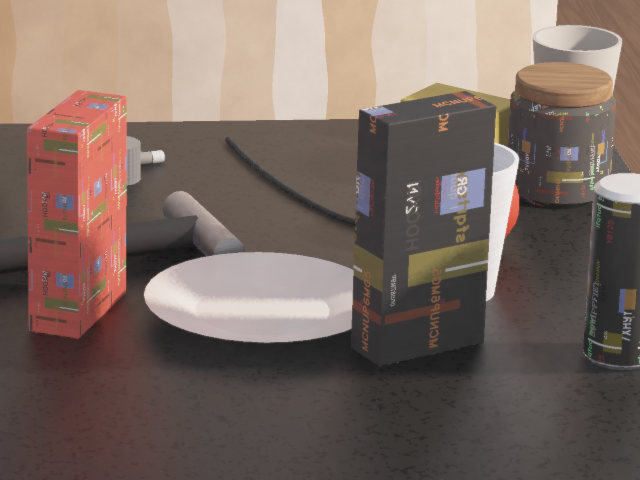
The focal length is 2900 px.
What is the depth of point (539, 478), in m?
1.913
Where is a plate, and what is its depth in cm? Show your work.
Location: (255, 297)
Opposite edges: (145, 297), (352, 297)
Size in pixels = 352 - 145 = 207 px
Physical size ≈ 15.5 cm
Depth = focal length * physical size / size in pixels = 2900 * 15.5 / 207 = 217.1 cm
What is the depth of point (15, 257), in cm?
221.3
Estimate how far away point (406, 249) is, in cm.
205.4
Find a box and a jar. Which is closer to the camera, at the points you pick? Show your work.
Box: at (422, 226), depth ≈ 205.5 cm
Jar: at (561, 132), depth ≈ 236.1 cm
Compare the depths: 205.5 < 236.1
Answer: box
